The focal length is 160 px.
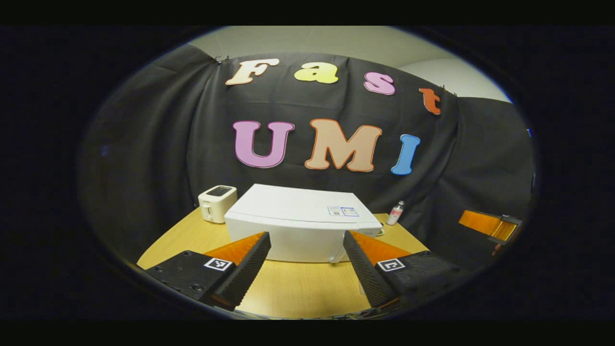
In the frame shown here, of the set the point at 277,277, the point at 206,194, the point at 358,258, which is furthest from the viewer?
the point at 206,194

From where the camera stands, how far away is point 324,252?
37.6 centimetres

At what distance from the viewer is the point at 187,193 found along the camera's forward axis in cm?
72.5

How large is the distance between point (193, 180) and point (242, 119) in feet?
1.538

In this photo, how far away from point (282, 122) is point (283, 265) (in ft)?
2.154

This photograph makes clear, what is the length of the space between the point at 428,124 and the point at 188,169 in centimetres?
138.6

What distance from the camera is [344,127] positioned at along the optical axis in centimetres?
68.3

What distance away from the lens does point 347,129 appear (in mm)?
683

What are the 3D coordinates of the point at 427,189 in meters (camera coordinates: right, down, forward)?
(0.694, 0.088, 0.685)

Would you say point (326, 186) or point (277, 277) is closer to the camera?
point (277, 277)

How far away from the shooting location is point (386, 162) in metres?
0.718

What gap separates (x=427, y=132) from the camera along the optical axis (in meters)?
0.632

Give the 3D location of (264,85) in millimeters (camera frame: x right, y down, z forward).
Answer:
(-227, -529, 645)

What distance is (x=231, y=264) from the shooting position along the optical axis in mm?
73

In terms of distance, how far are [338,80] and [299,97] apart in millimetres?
246

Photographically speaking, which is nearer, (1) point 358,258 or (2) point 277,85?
(1) point 358,258

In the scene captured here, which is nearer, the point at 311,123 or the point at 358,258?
the point at 358,258

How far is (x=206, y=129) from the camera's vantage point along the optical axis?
0.663 metres

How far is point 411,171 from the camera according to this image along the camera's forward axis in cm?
70.3

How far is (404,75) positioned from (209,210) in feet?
4.326

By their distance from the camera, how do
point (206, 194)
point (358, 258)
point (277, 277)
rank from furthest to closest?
point (206, 194) > point (277, 277) > point (358, 258)

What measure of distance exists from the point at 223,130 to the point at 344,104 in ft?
2.083

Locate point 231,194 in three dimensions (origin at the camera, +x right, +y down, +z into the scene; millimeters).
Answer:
(-351, 101, 643)
